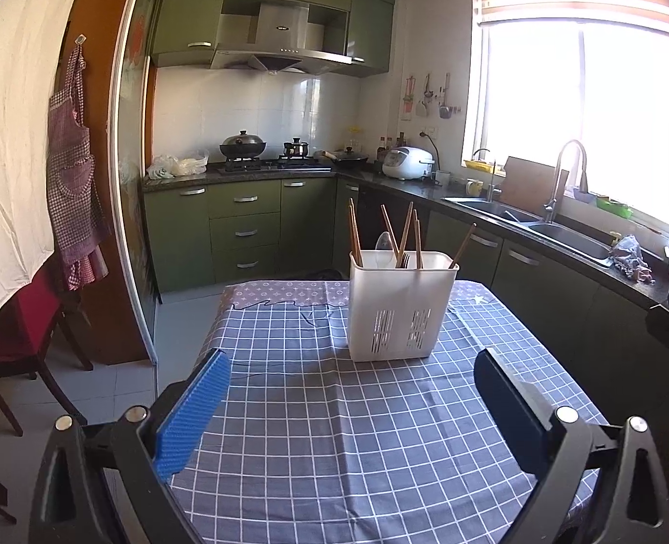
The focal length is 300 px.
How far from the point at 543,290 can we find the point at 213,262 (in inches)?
71.20

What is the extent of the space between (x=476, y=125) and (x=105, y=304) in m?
2.32

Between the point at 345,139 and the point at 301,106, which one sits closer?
the point at 301,106

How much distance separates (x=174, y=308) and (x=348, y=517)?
6.129 ft

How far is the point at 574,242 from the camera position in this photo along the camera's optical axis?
3.208 ft

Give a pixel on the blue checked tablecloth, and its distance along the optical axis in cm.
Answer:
[354,437], 31.4 cm

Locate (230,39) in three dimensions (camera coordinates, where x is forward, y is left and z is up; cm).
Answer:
(162.8, 81.6, 173.8)

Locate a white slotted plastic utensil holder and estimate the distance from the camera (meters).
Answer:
[402, 309], 0.396 meters

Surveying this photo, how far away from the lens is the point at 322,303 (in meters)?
0.59

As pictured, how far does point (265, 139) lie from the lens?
2.15 meters

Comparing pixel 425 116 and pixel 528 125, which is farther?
pixel 425 116

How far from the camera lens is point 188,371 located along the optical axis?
4.209 feet

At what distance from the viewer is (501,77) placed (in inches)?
52.26

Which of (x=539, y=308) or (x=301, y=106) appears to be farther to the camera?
(x=301, y=106)

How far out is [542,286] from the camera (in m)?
0.83

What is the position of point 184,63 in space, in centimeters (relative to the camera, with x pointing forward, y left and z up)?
(154.0, 110.4, 148.3)

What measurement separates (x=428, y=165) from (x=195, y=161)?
5.042ft

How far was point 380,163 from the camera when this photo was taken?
2.06 m

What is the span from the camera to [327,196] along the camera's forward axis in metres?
2.01
